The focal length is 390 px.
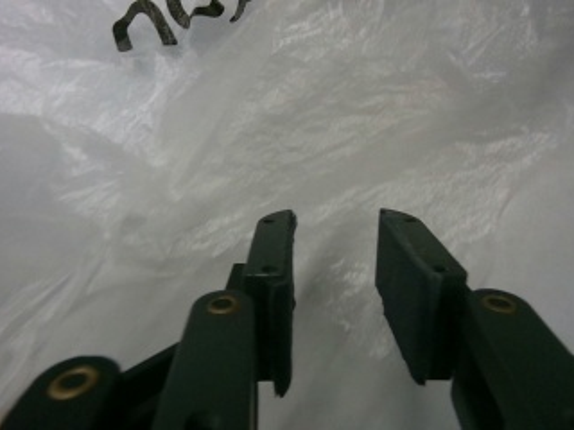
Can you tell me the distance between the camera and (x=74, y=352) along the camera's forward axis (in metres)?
0.124

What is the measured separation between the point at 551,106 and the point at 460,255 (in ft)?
0.230

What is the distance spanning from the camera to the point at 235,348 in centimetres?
6.1

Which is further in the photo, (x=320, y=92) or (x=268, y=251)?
(x=320, y=92)

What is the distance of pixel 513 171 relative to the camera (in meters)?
0.130

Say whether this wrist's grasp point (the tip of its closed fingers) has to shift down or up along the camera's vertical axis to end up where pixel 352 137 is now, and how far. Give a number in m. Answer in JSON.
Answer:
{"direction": "up", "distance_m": 0.036}

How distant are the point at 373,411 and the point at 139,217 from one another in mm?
99

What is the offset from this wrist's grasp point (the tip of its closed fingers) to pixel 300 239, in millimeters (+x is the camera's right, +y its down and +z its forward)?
(-10, 0, 17)

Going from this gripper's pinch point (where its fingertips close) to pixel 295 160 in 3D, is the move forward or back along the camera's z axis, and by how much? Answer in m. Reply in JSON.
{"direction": "forward", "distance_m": 0.029}

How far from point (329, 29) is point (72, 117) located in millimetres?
113

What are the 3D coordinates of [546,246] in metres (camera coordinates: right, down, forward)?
(0.082, 0.010, 0.118)

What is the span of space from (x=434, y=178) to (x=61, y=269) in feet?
0.432

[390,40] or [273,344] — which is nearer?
[273,344]

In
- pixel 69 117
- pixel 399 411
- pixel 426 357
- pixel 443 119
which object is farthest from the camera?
pixel 69 117

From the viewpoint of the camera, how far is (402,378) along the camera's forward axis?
10.9 centimetres

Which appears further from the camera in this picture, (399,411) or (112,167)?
(112,167)

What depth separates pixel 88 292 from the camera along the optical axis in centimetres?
13.1

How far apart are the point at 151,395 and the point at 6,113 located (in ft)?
0.511

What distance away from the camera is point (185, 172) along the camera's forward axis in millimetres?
146

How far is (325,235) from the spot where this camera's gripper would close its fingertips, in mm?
16

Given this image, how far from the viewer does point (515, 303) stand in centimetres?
6.2

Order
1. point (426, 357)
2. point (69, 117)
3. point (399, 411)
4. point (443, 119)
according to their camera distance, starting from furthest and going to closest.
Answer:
point (69, 117)
point (443, 119)
point (399, 411)
point (426, 357)

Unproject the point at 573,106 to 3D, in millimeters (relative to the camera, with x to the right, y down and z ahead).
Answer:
(105, -40, 137)

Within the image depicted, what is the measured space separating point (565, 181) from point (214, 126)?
0.127 metres

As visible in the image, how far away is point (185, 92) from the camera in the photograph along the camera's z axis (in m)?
0.161

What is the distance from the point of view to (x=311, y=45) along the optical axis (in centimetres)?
16.4

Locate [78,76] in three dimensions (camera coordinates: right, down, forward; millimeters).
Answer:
(-90, -60, 172)
